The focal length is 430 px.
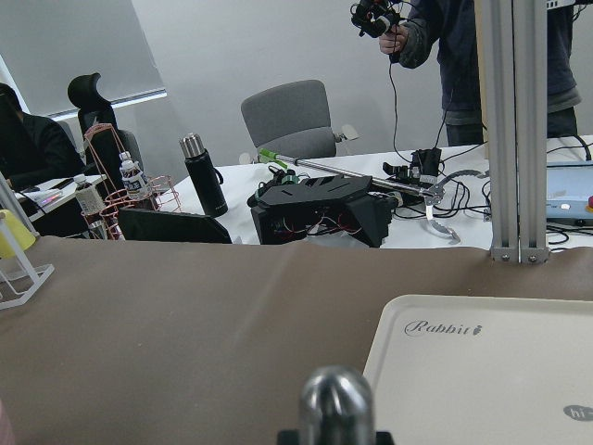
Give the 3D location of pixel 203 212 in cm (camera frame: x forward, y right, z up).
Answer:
(130.2, -28.6, 2.6)

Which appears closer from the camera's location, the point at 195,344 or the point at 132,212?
the point at 195,344

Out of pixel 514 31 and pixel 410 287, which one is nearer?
pixel 514 31

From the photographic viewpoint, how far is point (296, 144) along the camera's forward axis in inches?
88.58

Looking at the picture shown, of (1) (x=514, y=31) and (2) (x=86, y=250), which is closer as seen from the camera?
(1) (x=514, y=31)

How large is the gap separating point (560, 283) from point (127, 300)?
67.1cm

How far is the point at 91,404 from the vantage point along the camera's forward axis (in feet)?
1.81

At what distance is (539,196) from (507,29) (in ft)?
0.67

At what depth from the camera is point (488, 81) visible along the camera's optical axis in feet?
1.57

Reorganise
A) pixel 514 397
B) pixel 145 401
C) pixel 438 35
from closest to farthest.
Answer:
pixel 514 397, pixel 145 401, pixel 438 35

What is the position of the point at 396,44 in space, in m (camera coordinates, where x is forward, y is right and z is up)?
(1.267, 0.291, 0.521)

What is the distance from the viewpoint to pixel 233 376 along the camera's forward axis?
1.742ft

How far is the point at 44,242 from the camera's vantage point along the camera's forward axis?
3.727 feet

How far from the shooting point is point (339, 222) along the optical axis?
937 mm

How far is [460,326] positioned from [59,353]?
595 mm

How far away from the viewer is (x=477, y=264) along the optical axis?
59.6cm

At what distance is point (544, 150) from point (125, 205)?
3.576ft

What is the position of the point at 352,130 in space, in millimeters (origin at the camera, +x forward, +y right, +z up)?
(2175, 279, 461)

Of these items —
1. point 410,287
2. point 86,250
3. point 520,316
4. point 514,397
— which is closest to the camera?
point 514,397

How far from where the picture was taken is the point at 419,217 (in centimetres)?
96.4

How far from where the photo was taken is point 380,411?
0.43m

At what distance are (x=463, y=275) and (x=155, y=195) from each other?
3.310ft

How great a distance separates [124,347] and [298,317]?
0.27m
